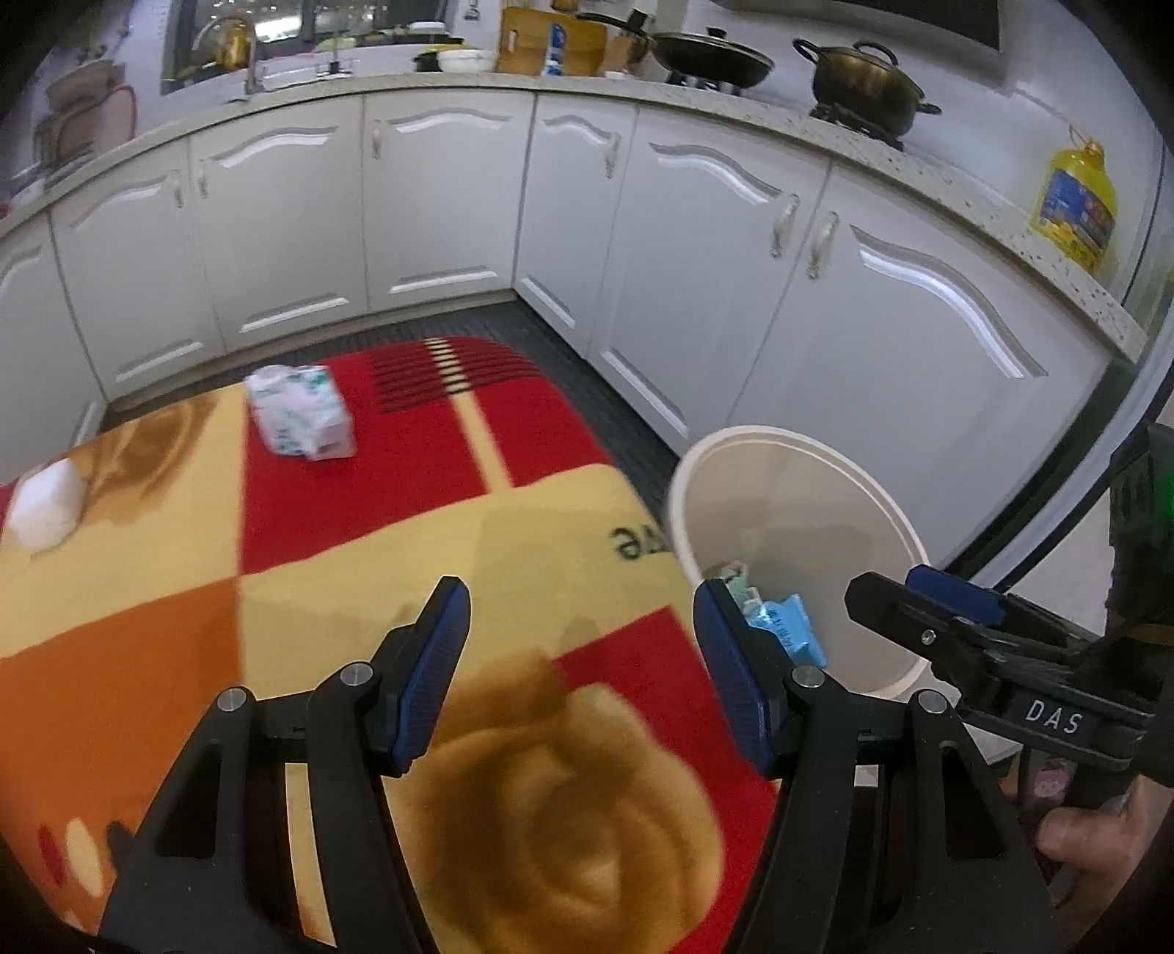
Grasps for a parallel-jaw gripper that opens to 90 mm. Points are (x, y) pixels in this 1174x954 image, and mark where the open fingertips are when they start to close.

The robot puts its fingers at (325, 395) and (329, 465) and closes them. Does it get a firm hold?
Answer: Yes

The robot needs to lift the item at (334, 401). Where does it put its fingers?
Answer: [[249, 413], [362, 437]]

